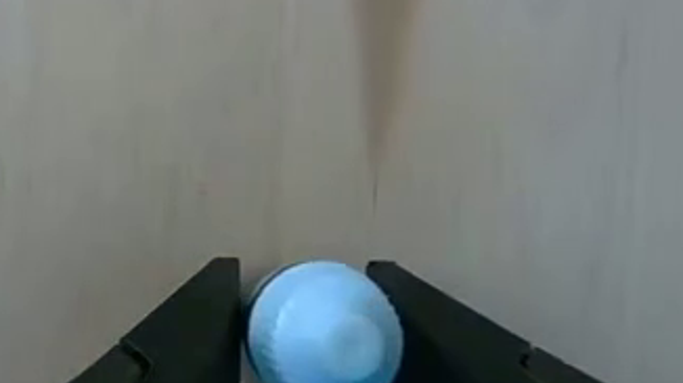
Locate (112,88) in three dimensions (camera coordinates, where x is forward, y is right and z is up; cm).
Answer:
(11.0, -3.9, 1.7)

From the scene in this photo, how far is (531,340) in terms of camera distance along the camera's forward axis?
125 millimetres

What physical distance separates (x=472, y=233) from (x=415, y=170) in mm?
15

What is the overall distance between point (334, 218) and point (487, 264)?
2.9 cm

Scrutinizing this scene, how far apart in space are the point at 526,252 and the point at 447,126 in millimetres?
27

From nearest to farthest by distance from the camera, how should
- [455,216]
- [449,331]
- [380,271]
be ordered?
[449,331], [380,271], [455,216]

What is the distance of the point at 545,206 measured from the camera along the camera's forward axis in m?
0.130

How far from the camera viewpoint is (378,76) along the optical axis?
0.407ft

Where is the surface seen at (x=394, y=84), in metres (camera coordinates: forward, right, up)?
(0.125, 0.009, 0.019)

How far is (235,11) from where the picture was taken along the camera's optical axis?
0.388 ft

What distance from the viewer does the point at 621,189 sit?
13.5 centimetres

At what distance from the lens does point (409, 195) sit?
12.2 centimetres

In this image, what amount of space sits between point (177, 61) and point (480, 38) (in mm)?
57

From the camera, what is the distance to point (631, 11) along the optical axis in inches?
5.58

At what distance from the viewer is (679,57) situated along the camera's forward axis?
14.3 cm

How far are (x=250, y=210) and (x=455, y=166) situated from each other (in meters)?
0.038

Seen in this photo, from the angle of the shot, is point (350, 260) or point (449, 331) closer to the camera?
point (449, 331)

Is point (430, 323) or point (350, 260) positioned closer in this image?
point (430, 323)

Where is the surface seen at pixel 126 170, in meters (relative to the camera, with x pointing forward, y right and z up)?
(0.109, -0.036, 0.003)

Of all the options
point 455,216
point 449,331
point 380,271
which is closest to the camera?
point 449,331

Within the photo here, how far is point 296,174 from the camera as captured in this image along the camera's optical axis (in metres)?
0.117

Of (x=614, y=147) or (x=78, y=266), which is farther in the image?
(x=614, y=147)

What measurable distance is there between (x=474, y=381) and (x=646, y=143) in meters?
0.085
